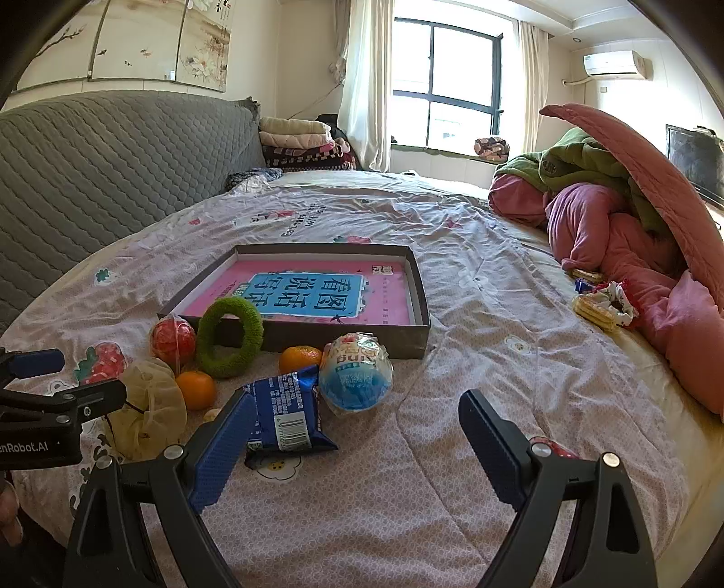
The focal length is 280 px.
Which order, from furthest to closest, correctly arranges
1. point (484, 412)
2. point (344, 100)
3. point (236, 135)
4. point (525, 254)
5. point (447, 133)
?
point (447, 133)
point (344, 100)
point (236, 135)
point (525, 254)
point (484, 412)

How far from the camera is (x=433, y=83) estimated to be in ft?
7.990

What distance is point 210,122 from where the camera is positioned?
1.001 metres

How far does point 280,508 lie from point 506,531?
145mm

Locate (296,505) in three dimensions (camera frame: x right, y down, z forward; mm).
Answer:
(-39, 118, 141)

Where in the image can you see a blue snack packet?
[284,415]

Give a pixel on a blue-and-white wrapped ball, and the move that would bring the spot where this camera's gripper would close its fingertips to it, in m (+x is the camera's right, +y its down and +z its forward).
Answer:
[355,372], offset (-0.003, 0.000, 0.050)

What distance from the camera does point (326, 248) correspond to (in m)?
0.445

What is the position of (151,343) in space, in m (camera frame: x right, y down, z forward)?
(-0.195, 0.025, 0.208)

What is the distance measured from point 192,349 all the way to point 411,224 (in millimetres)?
567

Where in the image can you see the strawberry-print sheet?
(475,316)

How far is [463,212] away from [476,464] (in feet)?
2.410

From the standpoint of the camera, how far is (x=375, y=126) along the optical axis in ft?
7.213

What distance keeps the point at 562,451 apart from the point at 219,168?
5.159 ft

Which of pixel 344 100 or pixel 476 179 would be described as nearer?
pixel 344 100

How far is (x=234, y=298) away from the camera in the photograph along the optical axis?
0.238 meters

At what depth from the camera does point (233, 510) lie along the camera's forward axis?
131 millimetres

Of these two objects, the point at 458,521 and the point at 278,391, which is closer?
the point at 458,521

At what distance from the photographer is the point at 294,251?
1.469 ft

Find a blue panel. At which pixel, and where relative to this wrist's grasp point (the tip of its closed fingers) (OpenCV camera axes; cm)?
(312, 296), offset (-6.0, -6.2, 21.9)

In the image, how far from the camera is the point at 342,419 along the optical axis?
198 mm

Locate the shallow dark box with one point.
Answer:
(340, 329)
